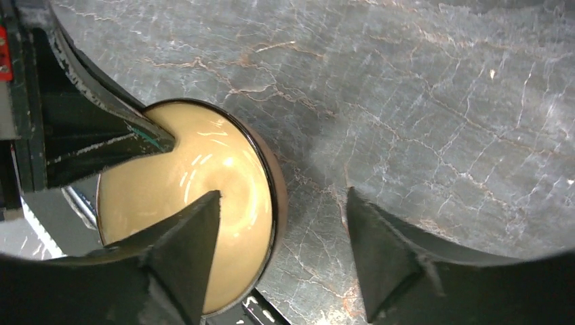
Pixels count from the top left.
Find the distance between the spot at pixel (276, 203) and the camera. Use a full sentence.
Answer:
The camera sees the spot at pixel (276, 203) at a depth of 15.3 centimetres.
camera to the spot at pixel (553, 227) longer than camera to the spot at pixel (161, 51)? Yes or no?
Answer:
no
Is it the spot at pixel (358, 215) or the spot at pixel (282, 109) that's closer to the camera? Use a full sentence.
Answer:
Of the spot at pixel (358, 215) and the spot at pixel (282, 109), the shallower in depth is the spot at pixel (358, 215).
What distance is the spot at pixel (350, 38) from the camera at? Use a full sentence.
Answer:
Looking through the camera, the spot at pixel (350, 38) is about 22.0 centimetres away.
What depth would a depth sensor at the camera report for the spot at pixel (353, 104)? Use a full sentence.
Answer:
The camera sees the spot at pixel (353, 104) at a depth of 21.6 centimetres.
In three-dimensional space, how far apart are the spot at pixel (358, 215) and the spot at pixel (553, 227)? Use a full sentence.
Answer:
The straight-line distance between the spot at pixel (358, 215) and the spot at pixel (553, 227) is 14.1 centimetres.
